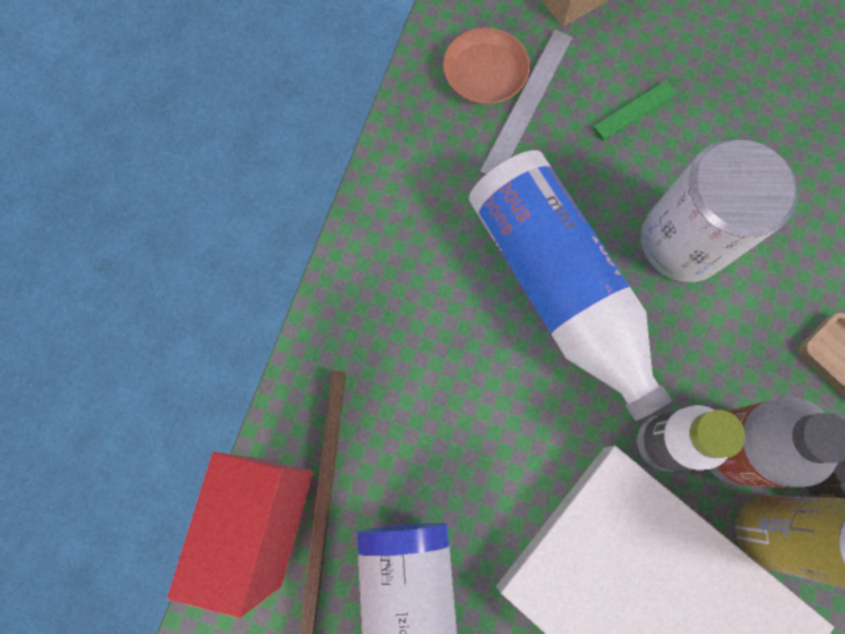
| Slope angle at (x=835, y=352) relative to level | 0 deg |
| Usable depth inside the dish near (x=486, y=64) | 1.1 centimeters |
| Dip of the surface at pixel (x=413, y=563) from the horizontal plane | 13 deg |
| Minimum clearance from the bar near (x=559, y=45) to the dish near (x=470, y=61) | 0.4 centimeters |
